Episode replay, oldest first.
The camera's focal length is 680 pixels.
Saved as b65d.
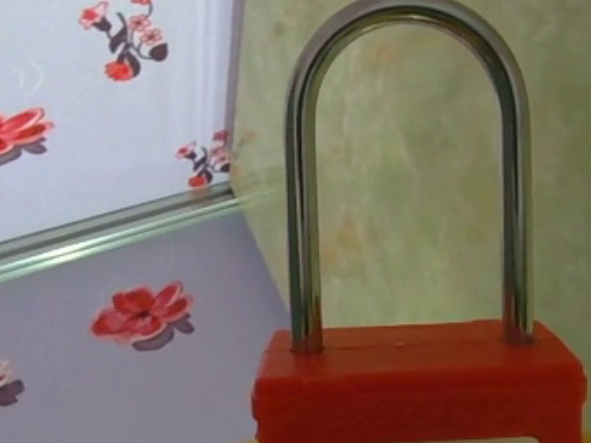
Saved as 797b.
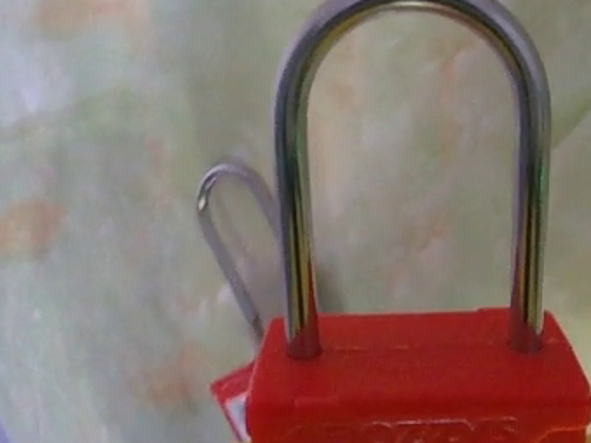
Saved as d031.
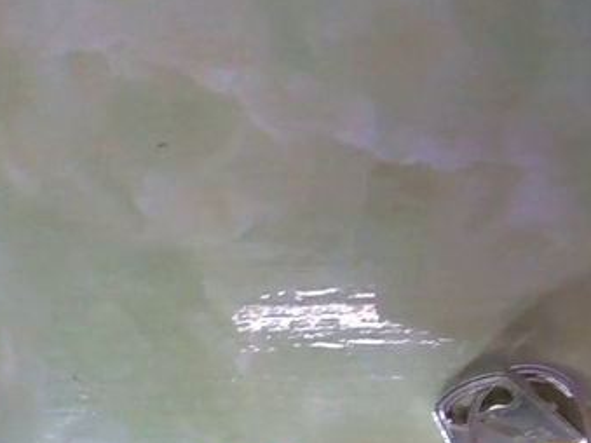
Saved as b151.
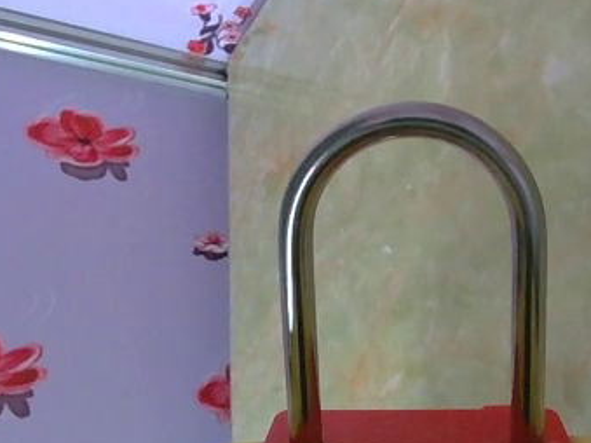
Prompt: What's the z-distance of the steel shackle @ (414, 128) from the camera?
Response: ~2.8 inches

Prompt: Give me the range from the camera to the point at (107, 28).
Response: ~33.4 inches

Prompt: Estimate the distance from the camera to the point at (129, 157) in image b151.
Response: ~33.3 inches

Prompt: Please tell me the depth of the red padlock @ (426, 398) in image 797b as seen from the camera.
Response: ~2.8 inches

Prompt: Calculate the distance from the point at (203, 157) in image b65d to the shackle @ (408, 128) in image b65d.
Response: ~19.6 inches

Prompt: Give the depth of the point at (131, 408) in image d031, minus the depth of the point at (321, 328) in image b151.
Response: -15.0 inches

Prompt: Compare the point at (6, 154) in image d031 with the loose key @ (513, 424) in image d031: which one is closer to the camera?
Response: the loose key @ (513, 424) in image d031

